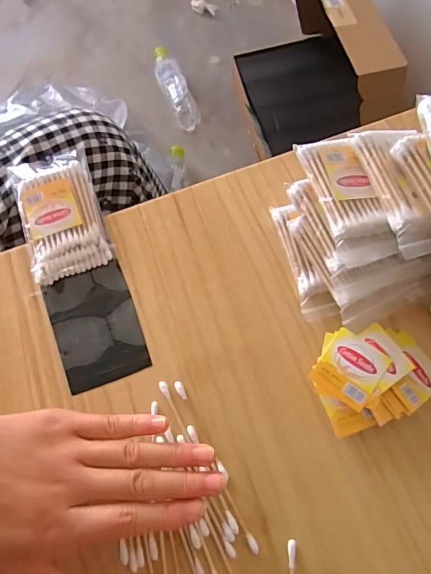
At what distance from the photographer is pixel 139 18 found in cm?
113.1

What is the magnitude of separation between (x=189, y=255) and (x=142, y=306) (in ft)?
0.180

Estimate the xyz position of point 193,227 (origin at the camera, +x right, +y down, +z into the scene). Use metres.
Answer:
(-0.018, -0.048, 0.353)

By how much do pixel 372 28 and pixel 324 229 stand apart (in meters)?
0.535

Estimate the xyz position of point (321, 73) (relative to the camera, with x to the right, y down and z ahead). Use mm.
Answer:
(224, -453, 931)

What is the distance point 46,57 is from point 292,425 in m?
1.168

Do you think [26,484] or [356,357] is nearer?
[26,484]

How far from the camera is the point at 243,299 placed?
33.1 centimetres

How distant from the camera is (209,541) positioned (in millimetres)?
273

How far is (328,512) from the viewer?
27.9 centimetres

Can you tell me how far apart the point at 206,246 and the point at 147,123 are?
77.1cm

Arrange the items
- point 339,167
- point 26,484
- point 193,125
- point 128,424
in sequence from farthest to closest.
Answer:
1. point 193,125
2. point 339,167
3. point 128,424
4. point 26,484

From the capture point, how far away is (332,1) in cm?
68.9

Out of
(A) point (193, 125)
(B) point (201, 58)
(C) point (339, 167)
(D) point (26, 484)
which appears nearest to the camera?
(D) point (26, 484)

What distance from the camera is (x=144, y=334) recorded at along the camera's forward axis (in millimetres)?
321

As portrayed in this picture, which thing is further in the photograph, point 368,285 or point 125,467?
point 368,285

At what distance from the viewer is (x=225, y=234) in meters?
0.352

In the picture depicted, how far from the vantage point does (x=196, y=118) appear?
1016 millimetres

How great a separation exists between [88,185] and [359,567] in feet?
1.085

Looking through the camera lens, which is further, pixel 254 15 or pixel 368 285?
pixel 254 15

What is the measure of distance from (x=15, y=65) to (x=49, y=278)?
40.62 inches

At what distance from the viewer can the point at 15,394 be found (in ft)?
0.996

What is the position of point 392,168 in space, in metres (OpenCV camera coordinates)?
(0.112, -0.075, 0.278)
